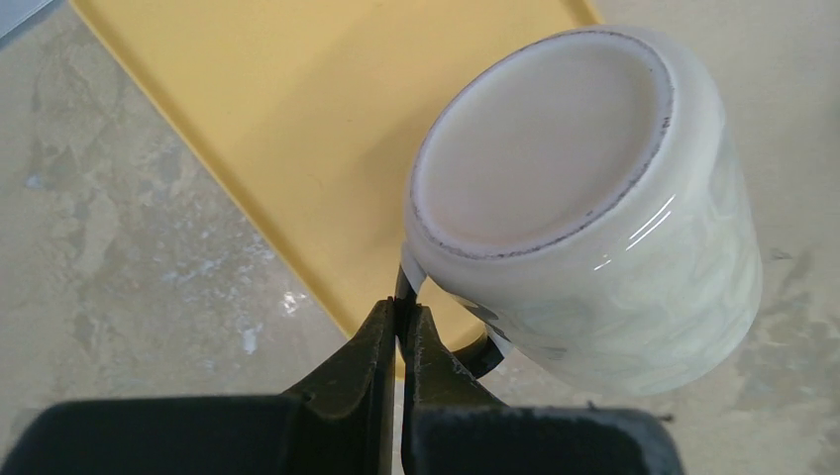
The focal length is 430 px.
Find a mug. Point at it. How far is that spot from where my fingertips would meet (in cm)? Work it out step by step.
Where the fingertips would meet: pixel (403, 311), depth ≈ 14.8 cm
Mug: pixel (581, 233), depth ≈ 8.6 cm
Forward = object depth − fingertip depth = 8.6 − 14.8 = -6.2 cm
Right of the fingertips ≈ 4.0 cm
Down from the fingertips ≈ -2.6 cm
Total distance = √(forward² + right² + down²) = √((-6.2)² + 4.0² + (-2.6)²) = 7.8 cm
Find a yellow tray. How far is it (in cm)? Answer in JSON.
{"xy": [301, 88], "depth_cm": 23.7}
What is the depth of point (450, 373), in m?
0.09
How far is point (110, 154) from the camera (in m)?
0.24
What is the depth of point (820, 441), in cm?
30.0
